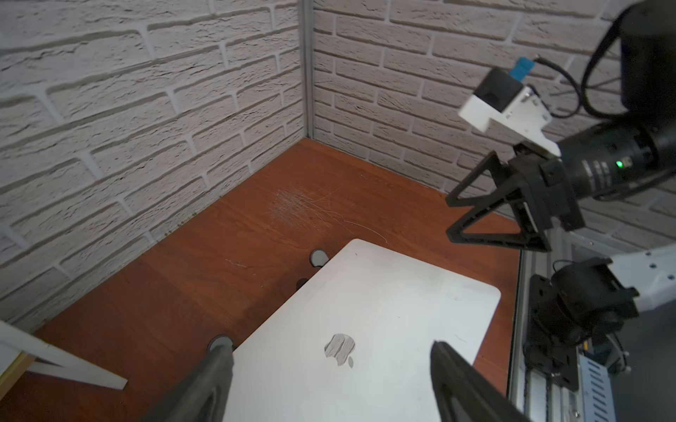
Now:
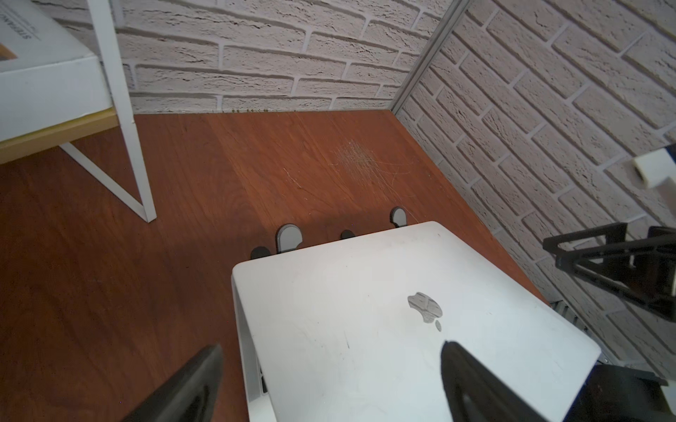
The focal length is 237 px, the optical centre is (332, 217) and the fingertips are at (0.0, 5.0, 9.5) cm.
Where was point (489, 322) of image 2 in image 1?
[400, 327]
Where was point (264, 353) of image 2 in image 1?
out of view
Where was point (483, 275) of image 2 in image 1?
[396, 275]
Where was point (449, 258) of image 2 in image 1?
[366, 276]
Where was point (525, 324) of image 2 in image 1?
[431, 308]
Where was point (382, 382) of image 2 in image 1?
out of view
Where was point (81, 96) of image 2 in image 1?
out of view
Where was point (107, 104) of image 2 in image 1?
[14, 356]
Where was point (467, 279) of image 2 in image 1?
[381, 290]
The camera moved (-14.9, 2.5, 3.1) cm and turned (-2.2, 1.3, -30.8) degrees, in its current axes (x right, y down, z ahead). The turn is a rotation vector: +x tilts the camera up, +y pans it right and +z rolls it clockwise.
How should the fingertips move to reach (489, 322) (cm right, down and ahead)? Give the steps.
In image 1: (400, 327)
Lens distortion: small
With the camera's turn undone = (400, 327) rotated by (2.2, -1.3, 30.8) degrees = (331, 334)
Disparity in x = 331 - 489 = -158 px
Pixels from centre = 331 - 332 = -1 px
Depth = (focal length * move right - pixels from centre * move ahead) / disparity = (237 * (-14.9) - (-1) * 3.1) / (-158) = (-3531.3 - (-3.1)) / (-158) = -3528.2 / (-158) = 22.3 cm
Right of the camera: about 14.8 cm
Down from the camera: about 9.2 cm
Offset = (right, down, depth) - fingertips = (14.8, 9.2, 22.3) - (0.0, 5.0, 9.5) = (14.8, 4.2, 12.8) cm
If I closed now, would that point be between the fingertips? no
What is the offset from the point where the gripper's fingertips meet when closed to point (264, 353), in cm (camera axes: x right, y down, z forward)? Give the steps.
In image 1: out of view, so can't triangulate
Depth by eye: about 16.0 cm
Right of the camera: about -4.6 cm
Down from the camera: about 8.6 cm
Offset = (right, down, depth) - fingertips = (-4.6, 8.6, 16.0) - (0.0, 5.0, 9.5) = (-4.6, 3.6, 6.5) cm
If I closed now, would that point be between the fingertips? no
